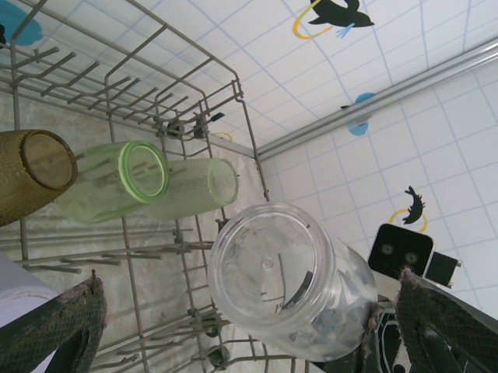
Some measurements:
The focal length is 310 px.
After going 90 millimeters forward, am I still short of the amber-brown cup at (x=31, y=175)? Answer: Yep.
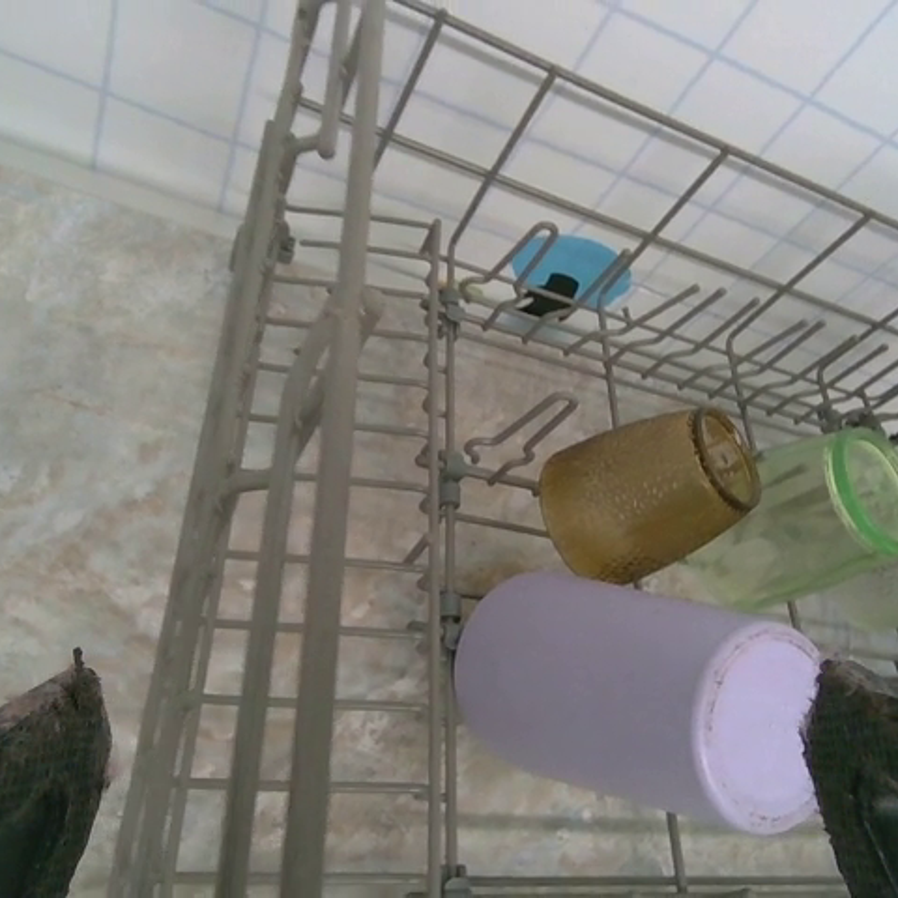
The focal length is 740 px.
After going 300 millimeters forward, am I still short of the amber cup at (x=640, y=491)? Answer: Nope.
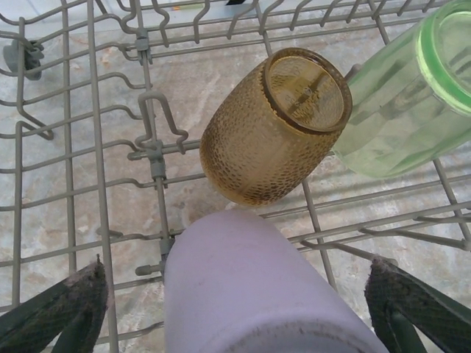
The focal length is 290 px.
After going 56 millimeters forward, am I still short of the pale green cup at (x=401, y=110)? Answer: Yep.
